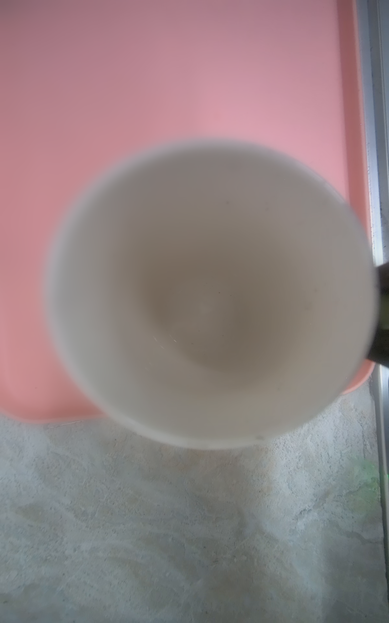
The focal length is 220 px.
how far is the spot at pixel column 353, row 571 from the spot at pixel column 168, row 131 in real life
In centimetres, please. 39.5 centimetres
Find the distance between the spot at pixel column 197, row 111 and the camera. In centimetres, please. It's about 17.2 centimetres away.
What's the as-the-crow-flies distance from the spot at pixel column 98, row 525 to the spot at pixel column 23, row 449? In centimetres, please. They're about 8.0 centimetres apart.
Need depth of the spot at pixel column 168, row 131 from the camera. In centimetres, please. Roughly 17.1 centimetres.
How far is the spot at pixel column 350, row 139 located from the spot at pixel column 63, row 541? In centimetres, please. Looks like 38.4 centimetres.
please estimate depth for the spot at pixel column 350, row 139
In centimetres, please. 18.0 centimetres or so.
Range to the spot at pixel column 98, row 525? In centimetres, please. It's about 17.0 centimetres away.
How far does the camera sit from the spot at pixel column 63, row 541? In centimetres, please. Approximately 16.8 centimetres.
